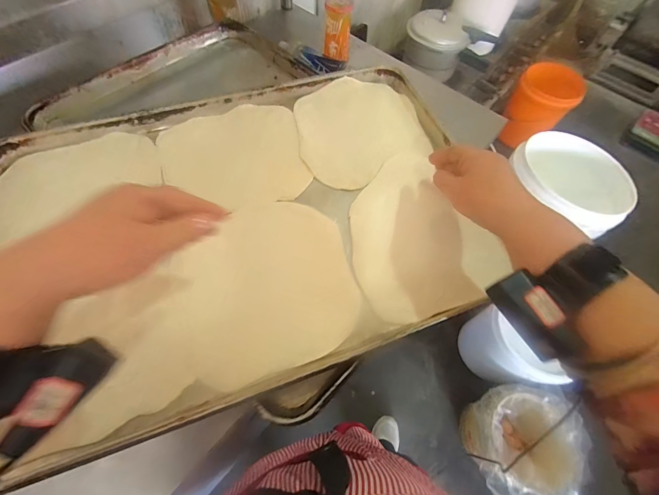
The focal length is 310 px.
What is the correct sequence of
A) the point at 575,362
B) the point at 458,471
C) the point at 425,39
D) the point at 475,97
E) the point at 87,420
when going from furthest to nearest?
1. the point at 475,97
2. the point at 425,39
3. the point at 458,471
4. the point at 87,420
5. the point at 575,362

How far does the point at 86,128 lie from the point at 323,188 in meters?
0.333

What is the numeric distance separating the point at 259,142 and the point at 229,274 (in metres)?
0.201

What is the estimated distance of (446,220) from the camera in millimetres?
388

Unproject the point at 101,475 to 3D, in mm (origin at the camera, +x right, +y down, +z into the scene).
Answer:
(-318, 317, 430)

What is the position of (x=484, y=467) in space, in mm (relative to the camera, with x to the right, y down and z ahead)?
(483, 686, 961)

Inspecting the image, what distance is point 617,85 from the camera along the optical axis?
6.636 ft

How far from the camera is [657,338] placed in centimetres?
20.7

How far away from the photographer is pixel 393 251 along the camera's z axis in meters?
0.369

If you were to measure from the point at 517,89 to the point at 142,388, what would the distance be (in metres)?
2.120

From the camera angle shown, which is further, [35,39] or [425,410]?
[425,410]

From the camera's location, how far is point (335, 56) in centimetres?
81.8

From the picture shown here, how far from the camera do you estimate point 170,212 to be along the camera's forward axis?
9.10 inches

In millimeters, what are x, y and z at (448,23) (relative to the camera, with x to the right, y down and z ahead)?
(515, -974, 1337)

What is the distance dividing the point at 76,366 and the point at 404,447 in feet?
3.987

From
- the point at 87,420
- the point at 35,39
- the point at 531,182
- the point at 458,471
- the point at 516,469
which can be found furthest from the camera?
the point at 458,471

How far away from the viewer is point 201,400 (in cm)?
29.5

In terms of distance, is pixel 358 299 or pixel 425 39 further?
pixel 425 39

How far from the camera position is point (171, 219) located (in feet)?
0.761

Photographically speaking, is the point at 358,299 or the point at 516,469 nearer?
the point at 358,299

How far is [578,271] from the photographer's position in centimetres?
23.6

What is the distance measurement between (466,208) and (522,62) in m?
2.108

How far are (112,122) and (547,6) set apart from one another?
95.06 inches
